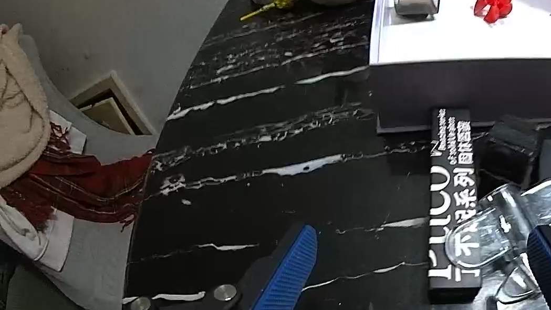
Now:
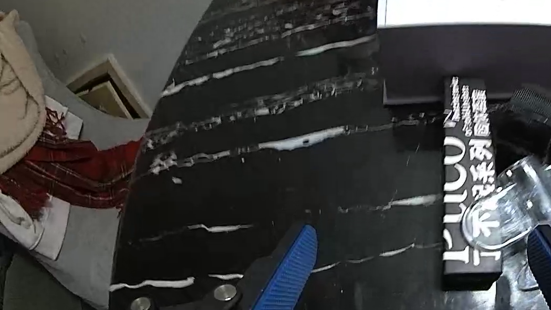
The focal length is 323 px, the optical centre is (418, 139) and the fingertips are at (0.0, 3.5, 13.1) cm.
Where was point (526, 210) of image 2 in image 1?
[504, 232]
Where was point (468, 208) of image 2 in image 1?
[451, 231]
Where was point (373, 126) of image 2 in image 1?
[368, 154]
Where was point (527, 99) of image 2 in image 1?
[505, 131]
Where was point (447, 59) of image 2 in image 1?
[436, 91]
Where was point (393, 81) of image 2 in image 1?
[385, 112]
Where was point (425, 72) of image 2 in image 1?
[416, 103]
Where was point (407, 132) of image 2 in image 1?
[399, 159]
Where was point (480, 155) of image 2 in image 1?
[463, 182]
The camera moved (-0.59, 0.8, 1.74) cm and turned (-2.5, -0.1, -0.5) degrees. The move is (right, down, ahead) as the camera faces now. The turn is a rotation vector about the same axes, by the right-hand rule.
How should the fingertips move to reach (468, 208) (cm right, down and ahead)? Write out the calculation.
Match in image 1: (451, 231)
Lens distortion: small
Corrected for the turn = (451, 231) rotated by (2.5, 0.1, 0.5) degrees = (450, 216)
Disparity in x = 450 - 468 = -18 px
Pixels from centre = 450 - 418 = 32 px
Depth = (focal length * move right - pixels from centre * move ahead) / disparity = (323 * (-0.59) - 32 * 1.74) / (-18) = (-190.57 - 55.68) / (-18) = -246.25 / (-18) = 13.7 cm
Right of the camera = (x - centre x) * depth / focal length = (468 - 418) * 13.7 / 323 = 2.1 cm
Down from the camera = (y - centre y) * depth / focal length = (208 - 139) * 13.7 / 323 = 2.9 cm
From the fingertips = (right, down, depth) - fingertips = (2.1, 2.9, 13.7) - (0.0, 3.5, 13.1) = (2.1, -0.6, 0.6) cm
Between the fingers? maybe
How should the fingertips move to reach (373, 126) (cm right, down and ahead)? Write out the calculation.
Match in image 1: (368, 154)
Lens distortion: too large to triangulate
Depth by eye ≈ 19.9 cm
Right of the camera = (x - centre x) * depth / focal length = (373 - 418) * 19.9 / 323 = -2.8 cm
Down from the camera = (y - centre y) * depth / focal length = (126 - 139) * 19.9 / 323 = -0.8 cm
From the fingertips = (right, down, depth) - fingertips = (-2.8, -0.8, 19.9) - (0.0, 3.5, 13.1) = (-2.8, -4.3, 6.8) cm
Between the fingers? no
